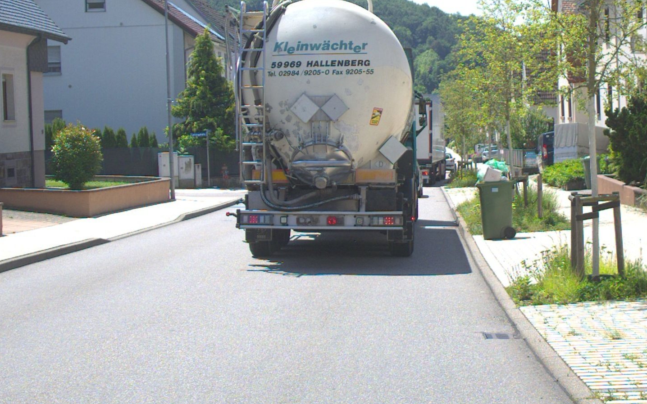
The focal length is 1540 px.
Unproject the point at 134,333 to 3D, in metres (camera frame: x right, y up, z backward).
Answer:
(-1.69, -1.17, -13.79)

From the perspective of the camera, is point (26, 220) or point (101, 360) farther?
point (26, 220)

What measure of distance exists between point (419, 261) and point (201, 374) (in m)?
12.2

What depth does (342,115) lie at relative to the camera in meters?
20.8

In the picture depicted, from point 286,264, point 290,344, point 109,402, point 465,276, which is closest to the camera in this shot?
point 109,402

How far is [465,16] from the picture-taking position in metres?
31.7

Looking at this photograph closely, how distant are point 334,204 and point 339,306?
4.88 m

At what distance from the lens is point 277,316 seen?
15218 millimetres

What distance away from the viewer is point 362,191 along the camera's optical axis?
21.6 meters

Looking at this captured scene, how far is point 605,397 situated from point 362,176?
12.0 metres

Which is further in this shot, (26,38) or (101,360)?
(26,38)

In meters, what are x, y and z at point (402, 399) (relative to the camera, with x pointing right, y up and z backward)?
(0.50, -1.25, -9.80)

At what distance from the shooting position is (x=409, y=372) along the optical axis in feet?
36.7

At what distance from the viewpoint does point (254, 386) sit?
34.6 feet

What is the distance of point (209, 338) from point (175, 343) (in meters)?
0.36

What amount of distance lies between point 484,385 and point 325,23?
11.1 meters

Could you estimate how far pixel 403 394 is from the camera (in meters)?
10.1

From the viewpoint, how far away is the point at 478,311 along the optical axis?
15767 mm

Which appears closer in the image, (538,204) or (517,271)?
(517,271)

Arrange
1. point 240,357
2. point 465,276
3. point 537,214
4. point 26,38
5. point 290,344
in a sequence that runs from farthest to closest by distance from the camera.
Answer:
point 26,38 > point 537,214 > point 465,276 > point 290,344 > point 240,357

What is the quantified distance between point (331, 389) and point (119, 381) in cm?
158

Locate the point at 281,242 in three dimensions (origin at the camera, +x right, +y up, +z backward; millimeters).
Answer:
(-631, -597, -23054)

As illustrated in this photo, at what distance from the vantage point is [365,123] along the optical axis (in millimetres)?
20985
